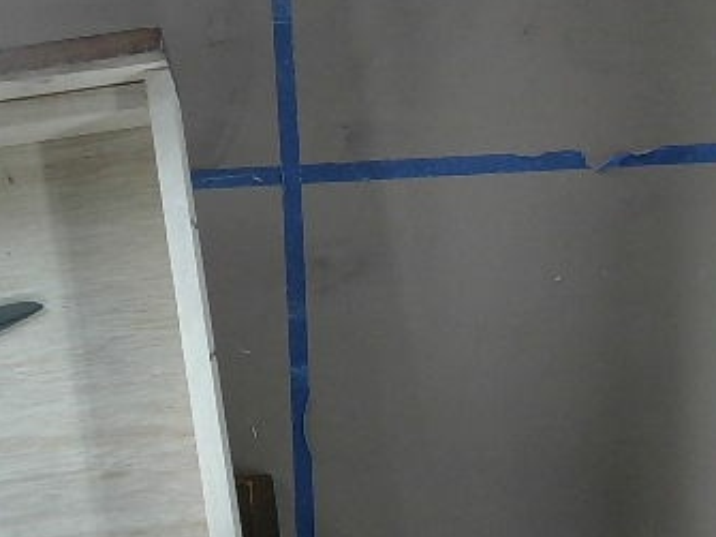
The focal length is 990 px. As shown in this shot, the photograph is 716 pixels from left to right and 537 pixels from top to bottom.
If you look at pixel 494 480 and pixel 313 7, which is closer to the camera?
pixel 313 7

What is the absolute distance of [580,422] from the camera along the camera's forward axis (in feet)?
1.778

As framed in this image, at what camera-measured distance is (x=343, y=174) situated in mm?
514

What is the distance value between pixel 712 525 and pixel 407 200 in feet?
0.807

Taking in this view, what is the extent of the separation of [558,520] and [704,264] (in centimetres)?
15.8

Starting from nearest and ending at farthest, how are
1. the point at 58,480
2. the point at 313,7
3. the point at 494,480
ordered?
the point at 58,480, the point at 313,7, the point at 494,480

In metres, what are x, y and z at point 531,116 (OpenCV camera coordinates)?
(0.089, -0.079, 0.521)

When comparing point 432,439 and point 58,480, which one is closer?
point 58,480

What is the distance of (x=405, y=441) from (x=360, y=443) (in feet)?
0.079

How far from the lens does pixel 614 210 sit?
0.531 m

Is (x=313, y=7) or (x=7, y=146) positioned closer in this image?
(x=7, y=146)

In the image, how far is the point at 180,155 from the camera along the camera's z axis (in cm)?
36.3

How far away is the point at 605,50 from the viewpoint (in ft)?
1.710

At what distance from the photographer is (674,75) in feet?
1.726

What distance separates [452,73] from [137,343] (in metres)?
0.224

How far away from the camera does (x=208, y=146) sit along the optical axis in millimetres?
506

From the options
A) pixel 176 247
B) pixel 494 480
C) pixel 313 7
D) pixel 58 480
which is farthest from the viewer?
pixel 494 480

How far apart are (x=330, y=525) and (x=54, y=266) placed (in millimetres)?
226

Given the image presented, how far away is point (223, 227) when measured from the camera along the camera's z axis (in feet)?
1.677

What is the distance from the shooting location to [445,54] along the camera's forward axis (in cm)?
51.3

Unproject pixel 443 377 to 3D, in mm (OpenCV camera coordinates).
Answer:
(45, 58, 531)

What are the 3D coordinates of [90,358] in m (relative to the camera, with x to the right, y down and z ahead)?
(-0.108, 0.036, 0.393)

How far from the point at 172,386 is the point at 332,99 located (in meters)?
0.187
